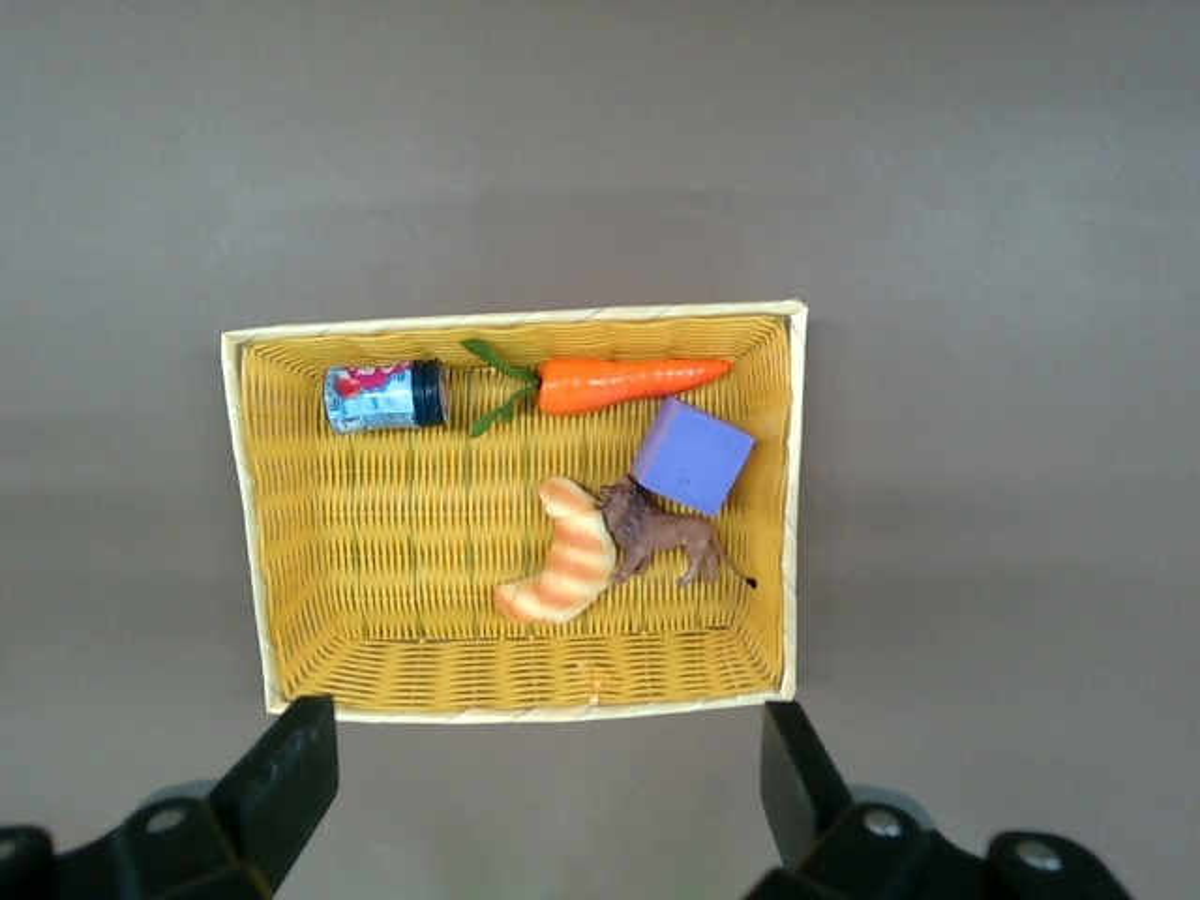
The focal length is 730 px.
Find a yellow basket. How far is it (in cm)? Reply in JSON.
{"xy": [385, 535], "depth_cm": 56.3}
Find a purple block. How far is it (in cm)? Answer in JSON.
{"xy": [689, 460], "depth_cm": 49.8}
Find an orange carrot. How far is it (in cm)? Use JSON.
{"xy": [576, 385], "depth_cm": 51.0}
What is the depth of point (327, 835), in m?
0.609
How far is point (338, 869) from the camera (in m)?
0.614
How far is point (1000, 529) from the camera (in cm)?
57.7
